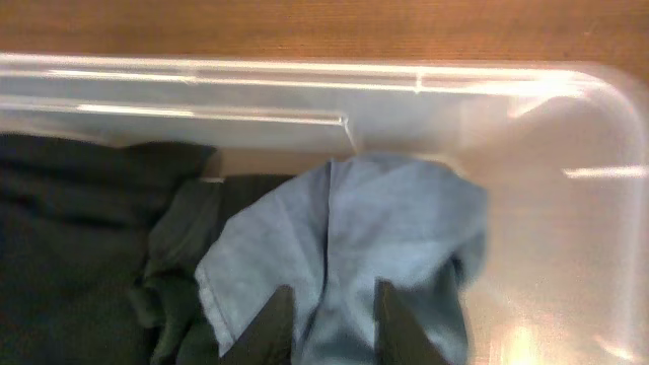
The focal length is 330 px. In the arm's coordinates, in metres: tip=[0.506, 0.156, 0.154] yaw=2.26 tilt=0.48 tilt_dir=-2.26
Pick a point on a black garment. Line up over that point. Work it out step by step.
Black garment: pixel (86, 193)
Spot straight below the gripper: (338, 249)
Error right in the picture ≈ -0.166 m
Error up in the picture ≈ 0.031 m
Picture right, in the arm's axes = (cos(yaw), sin(yaw)) = (cos(2.26), sin(2.26)) = (-0.636, 0.772)
Picture up, in the arm's axes = (-sin(yaw), cos(yaw)) = (-0.772, -0.636)
Move = error right × picture right + error up × picture up = -0.166 × (-0.636, 0.772) + 0.031 × (-0.772, -0.636) = (0.082, -0.148) m
Target = tip + move = (0.506, 0.156) + (0.082, -0.148) = (0.588, 0.008) m
Distance to move = √(0.082² + (-0.148)²) = 0.169 m
Lined up before moving (within 0.02 m)? 0.169 ≥ 0.02, so no
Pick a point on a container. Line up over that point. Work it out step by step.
Container: pixel (534, 128)
Spot straight below the gripper: (338, 249)
Error right in the picture ≈ 0.139 m
Error up in the picture ≈ 0.080 m
Picture right, in the arm's axes = (cos(yaw), sin(yaw)) = (cos(2.26), sin(2.26)) = (-0.636, 0.772)
Picture up, in the arm's axes = (-sin(yaw), cos(yaw)) = (-0.772, -0.636)
Move = error right × picture right + error up × picture up = 0.139 × (-0.636, 0.772) + 0.080 × (-0.772, -0.636) = (-0.150, 0.056) m
Target = tip + move = (0.506, 0.156) + (-0.150, 0.056) = (0.356, 0.212) m
Distance to move = √((-0.150)² + 0.056²) = 0.160 m
Lined up before moving (within 0.02 m)? 0.160 ≥ 0.02, so no
